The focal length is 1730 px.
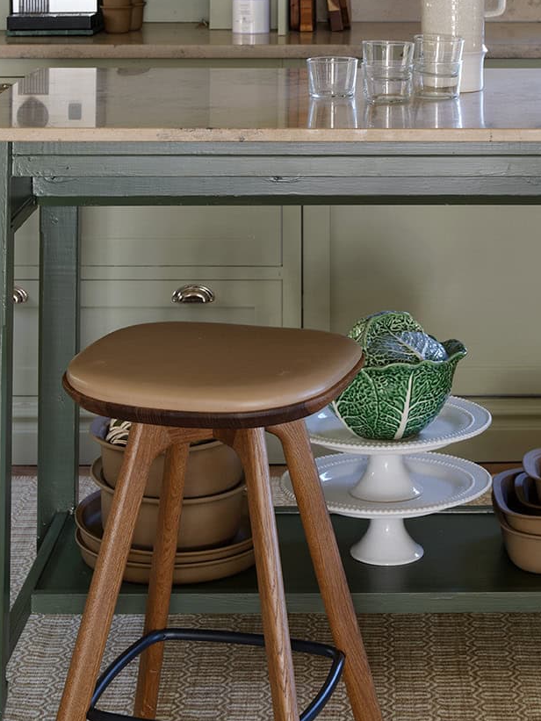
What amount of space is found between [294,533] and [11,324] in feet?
2.33

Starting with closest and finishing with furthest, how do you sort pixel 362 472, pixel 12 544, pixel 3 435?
pixel 3 435 → pixel 362 472 → pixel 12 544

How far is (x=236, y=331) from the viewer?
2.45 meters

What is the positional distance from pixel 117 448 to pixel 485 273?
147 cm

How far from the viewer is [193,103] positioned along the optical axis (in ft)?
8.98

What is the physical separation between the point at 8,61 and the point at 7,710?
180cm

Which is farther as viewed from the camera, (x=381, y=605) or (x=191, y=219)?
(x=191, y=219)

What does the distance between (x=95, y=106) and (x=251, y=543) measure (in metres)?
0.75

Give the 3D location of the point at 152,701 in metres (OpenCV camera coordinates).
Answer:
(-0.18, 0.52, 2.66)

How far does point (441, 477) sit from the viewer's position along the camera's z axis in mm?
3007

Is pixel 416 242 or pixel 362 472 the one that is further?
pixel 416 242

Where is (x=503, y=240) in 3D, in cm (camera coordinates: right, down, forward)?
(55, -29, 407)

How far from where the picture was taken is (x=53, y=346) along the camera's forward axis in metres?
3.19

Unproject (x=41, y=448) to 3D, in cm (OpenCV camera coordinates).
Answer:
(-42, 16, 326)

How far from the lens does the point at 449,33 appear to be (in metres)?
2.85

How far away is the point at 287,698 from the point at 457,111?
932 mm

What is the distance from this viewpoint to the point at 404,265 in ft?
13.4

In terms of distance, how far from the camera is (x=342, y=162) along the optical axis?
2450mm

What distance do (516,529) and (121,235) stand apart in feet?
5.32

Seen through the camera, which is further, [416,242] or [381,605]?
[416,242]

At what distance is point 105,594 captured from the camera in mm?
2266

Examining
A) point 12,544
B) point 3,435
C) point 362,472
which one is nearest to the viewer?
point 3,435

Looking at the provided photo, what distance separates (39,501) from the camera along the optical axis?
3202mm
